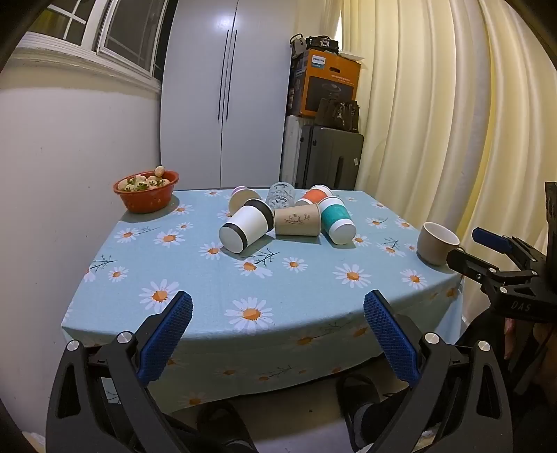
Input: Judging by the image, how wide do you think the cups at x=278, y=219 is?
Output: 5.9 cm
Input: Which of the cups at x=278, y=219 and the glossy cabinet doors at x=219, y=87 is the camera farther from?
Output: the glossy cabinet doors
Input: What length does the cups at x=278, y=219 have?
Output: 9.0 cm
